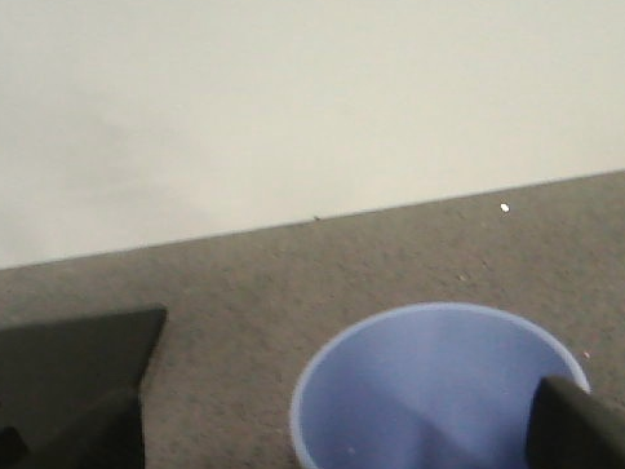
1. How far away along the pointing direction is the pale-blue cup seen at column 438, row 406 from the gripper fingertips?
Still 90 mm.
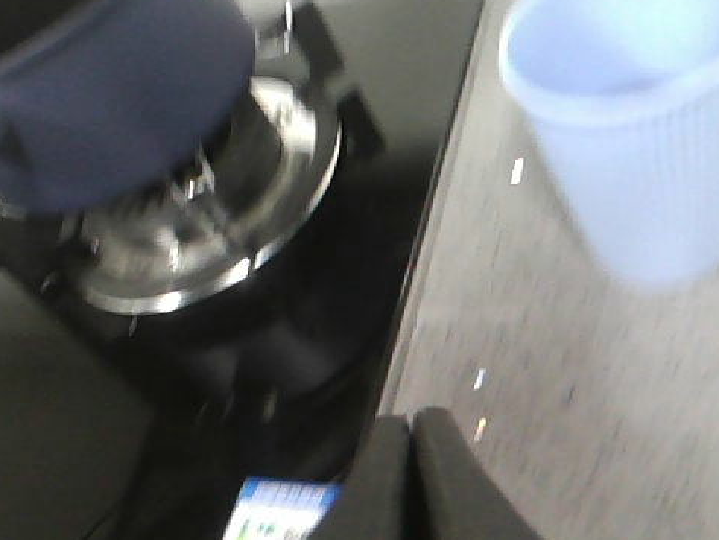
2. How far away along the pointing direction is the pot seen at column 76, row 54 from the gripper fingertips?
Still 211 mm.
